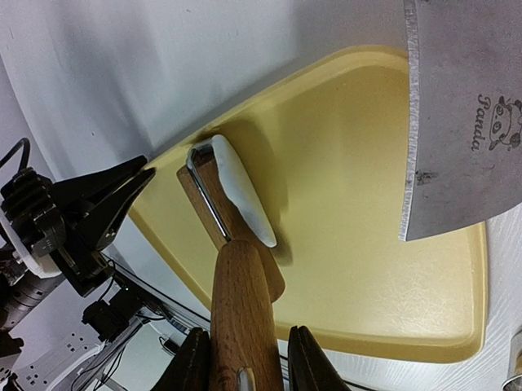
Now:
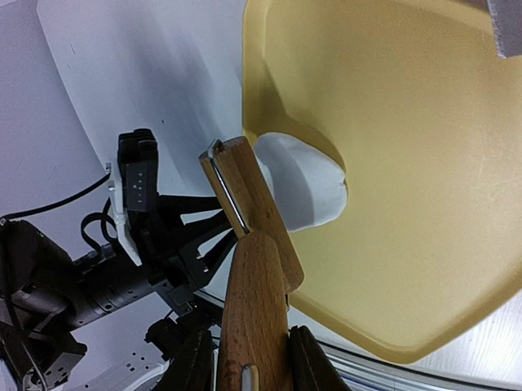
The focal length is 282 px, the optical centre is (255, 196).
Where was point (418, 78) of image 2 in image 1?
[314, 180]
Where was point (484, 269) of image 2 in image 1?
[367, 324]
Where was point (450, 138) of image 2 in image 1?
[339, 234]
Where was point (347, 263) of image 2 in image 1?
hidden
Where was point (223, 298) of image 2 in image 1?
[147, 286]
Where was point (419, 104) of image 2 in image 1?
[312, 202]
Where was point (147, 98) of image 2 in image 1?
[64, 111]
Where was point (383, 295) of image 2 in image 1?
[281, 319]
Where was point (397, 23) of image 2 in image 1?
[300, 123]
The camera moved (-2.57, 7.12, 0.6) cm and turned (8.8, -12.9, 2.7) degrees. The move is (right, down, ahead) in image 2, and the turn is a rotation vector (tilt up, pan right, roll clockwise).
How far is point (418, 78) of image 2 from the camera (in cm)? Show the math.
In image 1: (314, 180)
Lens distortion: too large to triangulate
Depth by eye ≈ 12.0 cm
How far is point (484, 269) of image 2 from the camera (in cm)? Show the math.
In image 1: (367, 324)
Lens distortion: too large to triangulate
Depth by eye ≈ 14.4 cm
